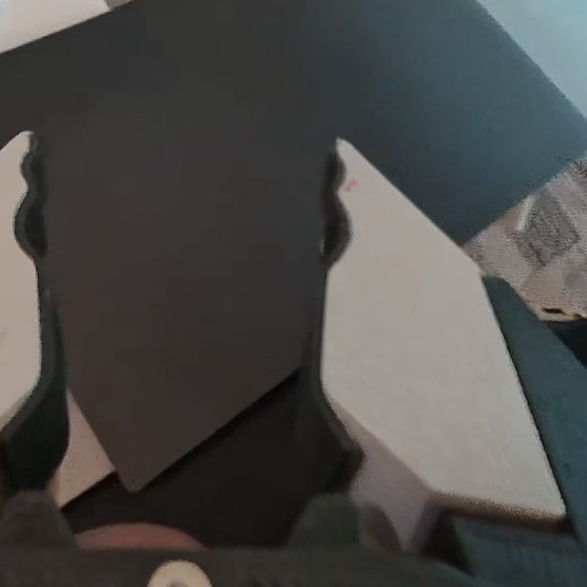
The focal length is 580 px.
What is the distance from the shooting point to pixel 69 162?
358 mm

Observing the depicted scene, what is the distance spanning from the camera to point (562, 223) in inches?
60.64

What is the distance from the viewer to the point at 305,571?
0.058 meters

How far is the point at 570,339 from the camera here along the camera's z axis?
1.119 feet

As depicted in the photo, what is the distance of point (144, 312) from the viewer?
36.3cm

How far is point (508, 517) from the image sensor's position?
0.070 m

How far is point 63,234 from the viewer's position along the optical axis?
1.151 feet

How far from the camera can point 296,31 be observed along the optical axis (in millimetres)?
437
